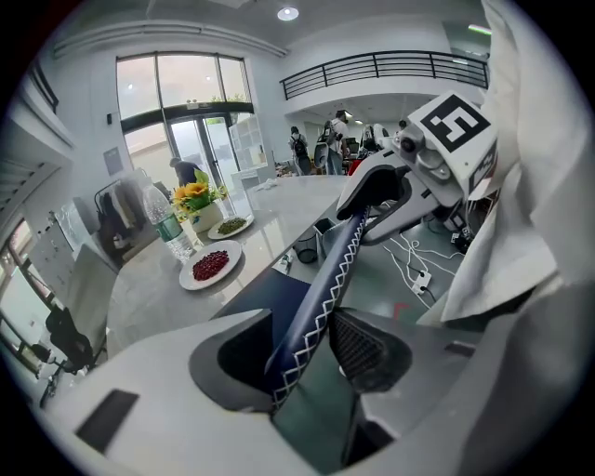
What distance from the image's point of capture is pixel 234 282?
23.4 centimetres

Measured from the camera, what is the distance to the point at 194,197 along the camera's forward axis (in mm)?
365

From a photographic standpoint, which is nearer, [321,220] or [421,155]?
[421,155]

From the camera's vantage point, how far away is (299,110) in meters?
3.692

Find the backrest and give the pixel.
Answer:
(320,288)

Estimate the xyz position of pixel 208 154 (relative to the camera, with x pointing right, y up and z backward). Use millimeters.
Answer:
(-2283, 2121, -2788)

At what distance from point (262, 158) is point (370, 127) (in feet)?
7.910

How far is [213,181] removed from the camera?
3.093 m

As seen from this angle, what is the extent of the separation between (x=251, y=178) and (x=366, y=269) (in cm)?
291.3

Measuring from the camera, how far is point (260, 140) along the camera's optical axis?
8.601 ft

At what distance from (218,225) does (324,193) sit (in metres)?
0.420

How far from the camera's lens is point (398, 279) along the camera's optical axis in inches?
37.82

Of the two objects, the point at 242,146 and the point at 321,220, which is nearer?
the point at 321,220

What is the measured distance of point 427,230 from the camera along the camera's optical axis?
4.508 feet

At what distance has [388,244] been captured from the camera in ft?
4.244

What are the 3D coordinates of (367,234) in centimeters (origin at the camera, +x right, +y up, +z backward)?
(7.5, 0.6, -15.0)

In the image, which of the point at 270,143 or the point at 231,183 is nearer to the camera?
the point at 270,143

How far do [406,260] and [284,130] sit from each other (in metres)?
5.153
